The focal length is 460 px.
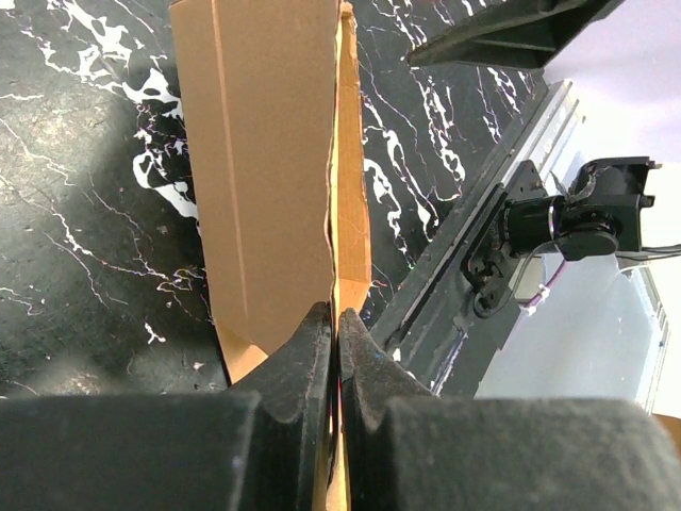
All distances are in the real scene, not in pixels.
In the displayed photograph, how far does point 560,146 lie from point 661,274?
458 millimetres

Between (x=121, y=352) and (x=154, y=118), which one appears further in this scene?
(x=154, y=118)

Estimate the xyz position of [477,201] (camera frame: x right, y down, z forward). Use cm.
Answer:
(15.0, -5.9, 50.3)

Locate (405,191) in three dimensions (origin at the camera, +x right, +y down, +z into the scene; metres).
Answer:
(0.061, -0.060, 0.427)

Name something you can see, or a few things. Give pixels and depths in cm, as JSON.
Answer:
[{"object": "box", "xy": [266, 169], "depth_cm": 19.4}]

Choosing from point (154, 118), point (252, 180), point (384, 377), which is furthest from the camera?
point (154, 118)

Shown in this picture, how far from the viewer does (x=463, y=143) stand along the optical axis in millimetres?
493

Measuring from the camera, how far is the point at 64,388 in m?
0.24

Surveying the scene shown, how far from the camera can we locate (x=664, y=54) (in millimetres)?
579

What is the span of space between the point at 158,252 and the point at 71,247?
0.152ft

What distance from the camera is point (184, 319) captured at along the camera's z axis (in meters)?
0.29

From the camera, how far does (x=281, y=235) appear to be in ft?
0.64

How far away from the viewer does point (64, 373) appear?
242 millimetres

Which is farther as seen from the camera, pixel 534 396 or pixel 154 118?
pixel 534 396

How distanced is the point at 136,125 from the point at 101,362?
13.9 cm

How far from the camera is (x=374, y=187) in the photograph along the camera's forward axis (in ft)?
1.32

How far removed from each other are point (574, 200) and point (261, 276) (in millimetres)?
355

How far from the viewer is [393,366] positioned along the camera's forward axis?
9.3 cm
